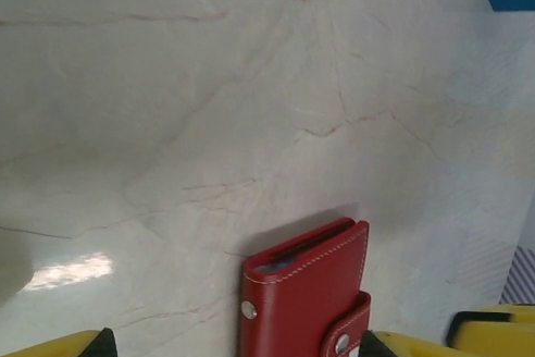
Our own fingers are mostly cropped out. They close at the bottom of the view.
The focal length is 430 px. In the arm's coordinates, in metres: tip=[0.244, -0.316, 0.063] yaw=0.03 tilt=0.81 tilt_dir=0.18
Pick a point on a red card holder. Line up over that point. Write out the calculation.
Red card holder: at (303, 309)
Spot straight below the gripper: (124, 278)
Offset right in the image: about 0.067 m
Offset up in the image: about -0.036 m
Image right, in the arm's axes = (cos(yaw), sin(yaw)) = (cos(0.03), sin(0.03)) = (1.000, 0.030)
Image up, in the arm's axes = (-sin(yaw), cos(yaw)) = (-0.030, 1.000)
Move = offset right * image right + offset up * image up = 0.067 * (1.000, 0.030) + (-0.036) * (-0.030, 1.000) = (0.068, -0.034) m
New position = tip + move = (0.244, -0.316) + (0.068, -0.034) = (0.312, -0.350) m
Length of the move = sqrt(0.068^2 + (-0.034)^2) = 0.076 m
Lined up before the move (within 0.02 m)? 0.076 >= 0.02, so no
